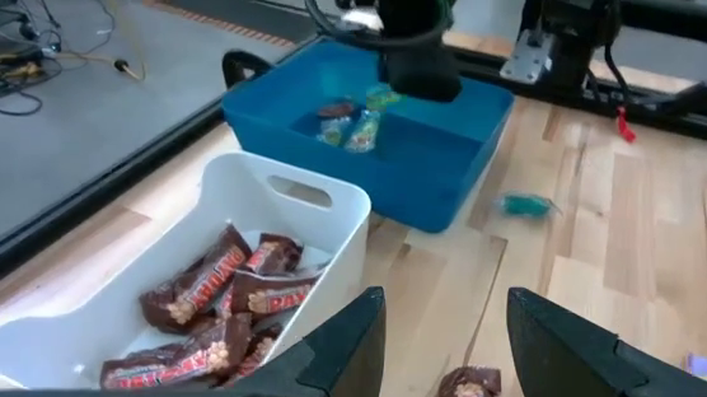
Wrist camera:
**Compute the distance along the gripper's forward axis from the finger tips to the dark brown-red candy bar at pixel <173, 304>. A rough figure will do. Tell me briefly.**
It's 15 cm.

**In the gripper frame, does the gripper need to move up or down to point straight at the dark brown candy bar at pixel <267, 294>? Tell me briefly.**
The gripper should go down.

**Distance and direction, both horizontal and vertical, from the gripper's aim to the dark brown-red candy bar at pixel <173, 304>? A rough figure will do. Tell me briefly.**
Jog 17 cm to the left and 9 cm down.

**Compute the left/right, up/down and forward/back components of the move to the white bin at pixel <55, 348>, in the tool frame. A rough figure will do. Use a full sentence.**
Shift 22 cm to the left, 9 cm down and 10 cm forward.

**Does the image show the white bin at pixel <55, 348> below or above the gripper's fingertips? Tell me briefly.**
In the image, the white bin at pixel <55, 348> is below the gripper's fingertips.

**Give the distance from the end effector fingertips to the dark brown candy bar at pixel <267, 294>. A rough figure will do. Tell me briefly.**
It measures 20 cm.

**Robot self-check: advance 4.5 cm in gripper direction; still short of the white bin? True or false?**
true

